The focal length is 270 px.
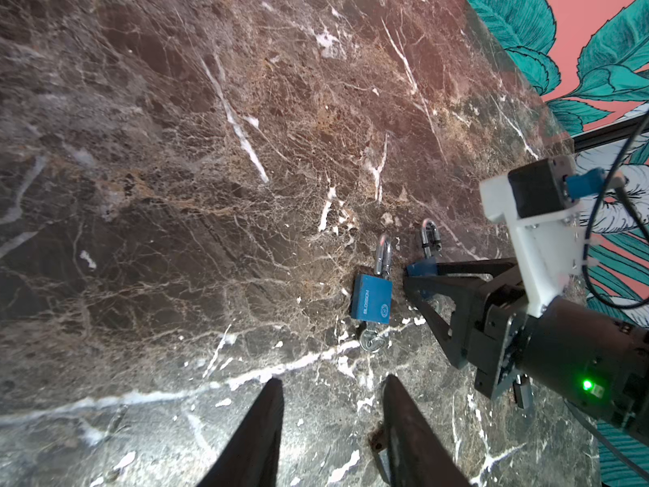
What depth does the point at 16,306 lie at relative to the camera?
0.413 ft

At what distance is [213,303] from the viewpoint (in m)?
0.171

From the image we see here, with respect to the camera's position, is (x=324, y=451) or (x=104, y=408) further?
(x=324, y=451)

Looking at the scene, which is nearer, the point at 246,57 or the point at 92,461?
the point at 92,461

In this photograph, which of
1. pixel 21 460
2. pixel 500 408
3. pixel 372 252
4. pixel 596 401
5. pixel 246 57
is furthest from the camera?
pixel 500 408

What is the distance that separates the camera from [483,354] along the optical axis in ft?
0.610

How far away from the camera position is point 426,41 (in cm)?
33.3

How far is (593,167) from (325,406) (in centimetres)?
88.4

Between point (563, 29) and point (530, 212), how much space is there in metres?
0.540

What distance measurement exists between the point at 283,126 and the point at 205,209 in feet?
0.281

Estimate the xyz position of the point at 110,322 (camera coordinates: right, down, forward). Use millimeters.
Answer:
(-110, 38, 143)

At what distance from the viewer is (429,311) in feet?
0.805

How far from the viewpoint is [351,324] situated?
228 mm

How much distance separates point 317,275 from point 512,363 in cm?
15.0

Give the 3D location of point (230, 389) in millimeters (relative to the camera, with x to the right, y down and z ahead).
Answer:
(-58, 84, 173)

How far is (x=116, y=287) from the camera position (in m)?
0.146

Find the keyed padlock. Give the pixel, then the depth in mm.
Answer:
(371, 297), 225 mm

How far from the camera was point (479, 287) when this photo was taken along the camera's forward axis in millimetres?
194
